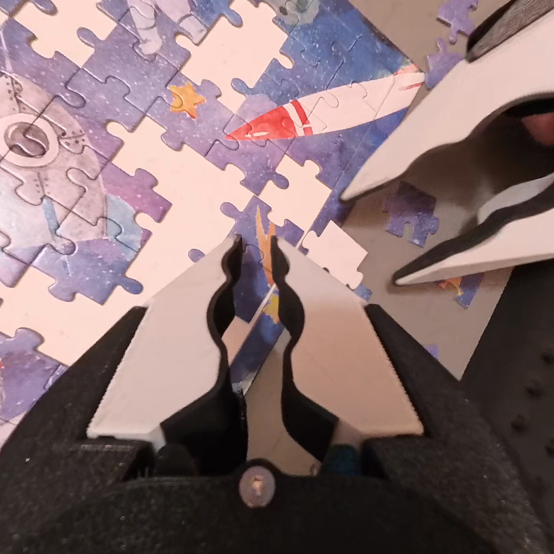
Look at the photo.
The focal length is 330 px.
**Camera-to-pixel (x=316, y=213) range?
[A] 3.3 in [B] 29.1 in [C] 14.1 in [D] 6.8 in**
[D] 6.8 in

**Of pixel (x=7, y=34) and pixel (x=141, y=391), is the latter farther from the camera?
[A] No [B] Yes**
[A] No

**Which of pixel (x=143, y=443) and pixel (x=220, y=240) is at the front, depth-wise?
[A] pixel (x=220, y=240) [B] pixel (x=143, y=443)**
[B] pixel (x=143, y=443)

**closer to camera: pixel (x=375, y=265) or pixel (x=221, y=261)?
[A] pixel (x=375, y=265) [B] pixel (x=221, y=261)**
[B] pixel (x=221, y=261)

